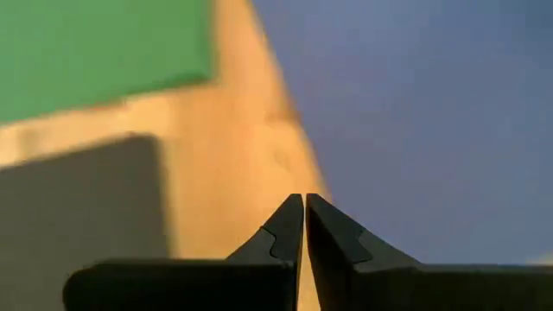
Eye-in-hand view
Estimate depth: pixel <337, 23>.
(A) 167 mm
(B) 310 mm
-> (A)
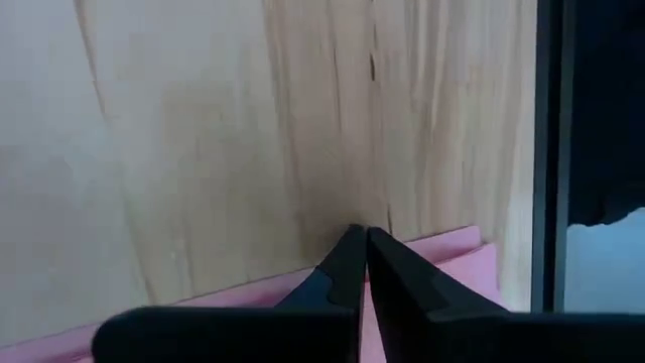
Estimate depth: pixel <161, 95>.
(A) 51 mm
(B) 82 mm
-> (B)
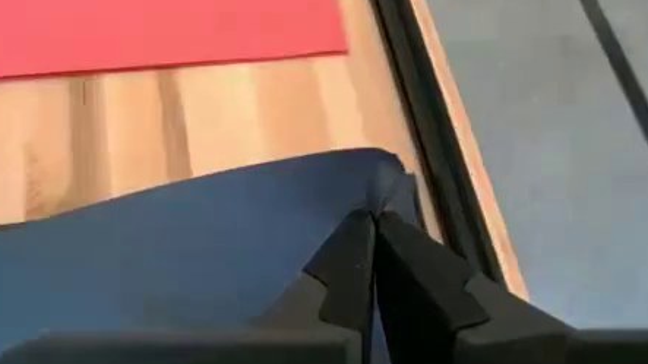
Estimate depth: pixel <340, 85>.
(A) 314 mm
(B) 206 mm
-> (A)
